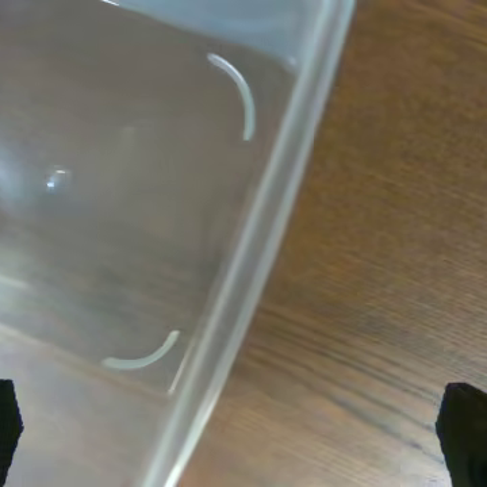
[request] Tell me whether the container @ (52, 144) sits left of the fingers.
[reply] yes
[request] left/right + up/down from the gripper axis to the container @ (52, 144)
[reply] left by 79 millimeters; up by 29 millimeters
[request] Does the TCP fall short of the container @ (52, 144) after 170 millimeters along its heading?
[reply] no
